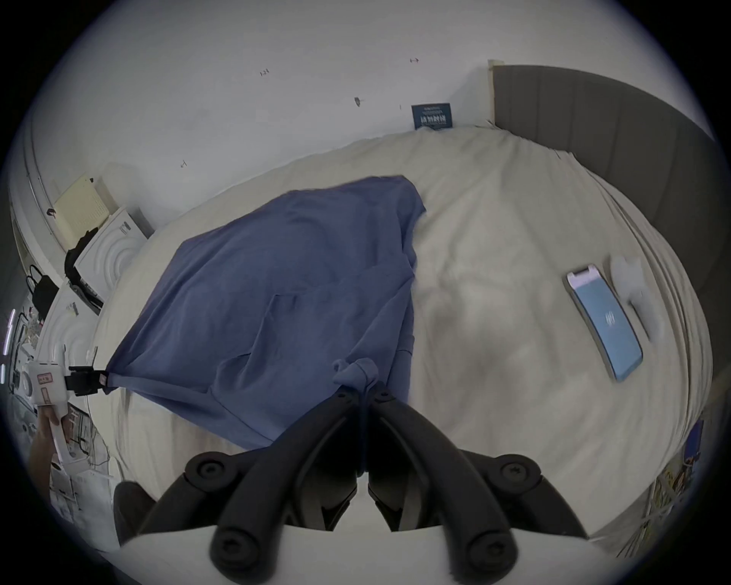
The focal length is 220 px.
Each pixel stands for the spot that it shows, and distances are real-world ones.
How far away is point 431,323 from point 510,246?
154mm

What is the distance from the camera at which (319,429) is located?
0.219 feet

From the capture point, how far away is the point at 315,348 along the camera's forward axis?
209mm

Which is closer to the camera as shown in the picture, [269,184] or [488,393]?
[488,393]

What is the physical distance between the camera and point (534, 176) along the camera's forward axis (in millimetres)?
308

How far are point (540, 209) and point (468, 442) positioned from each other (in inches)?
13.56

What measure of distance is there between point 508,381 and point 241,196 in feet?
2.722

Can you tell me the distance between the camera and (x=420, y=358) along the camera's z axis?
0.188 meters

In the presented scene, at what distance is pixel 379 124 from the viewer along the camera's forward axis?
767mm

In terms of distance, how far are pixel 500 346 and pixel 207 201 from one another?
46.88 inches

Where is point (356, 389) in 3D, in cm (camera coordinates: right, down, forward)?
(-0.4, 4.9, 10.2)

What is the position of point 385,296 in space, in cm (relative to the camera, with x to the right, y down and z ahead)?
(2.1, 0.4, 22.4)

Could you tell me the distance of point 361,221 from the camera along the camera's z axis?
0.289 metres

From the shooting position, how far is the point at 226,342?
0.779 ft

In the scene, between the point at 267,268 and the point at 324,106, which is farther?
the point at 324,106

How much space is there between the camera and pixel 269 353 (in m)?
0.216

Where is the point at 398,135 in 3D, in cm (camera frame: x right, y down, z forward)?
(12.5, -59.6, 67.5)

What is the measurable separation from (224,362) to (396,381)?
20.1cm

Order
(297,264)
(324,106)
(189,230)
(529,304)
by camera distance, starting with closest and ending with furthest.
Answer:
(529,304)
(297,264)
(189,230)
(324,106)

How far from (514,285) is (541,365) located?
0.093 metres

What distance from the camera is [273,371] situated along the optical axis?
0.667 ft

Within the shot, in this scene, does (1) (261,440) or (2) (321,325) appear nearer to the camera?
(1) (261,440)

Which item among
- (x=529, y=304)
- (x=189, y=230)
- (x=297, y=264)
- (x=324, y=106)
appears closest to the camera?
(x=529, y=304)
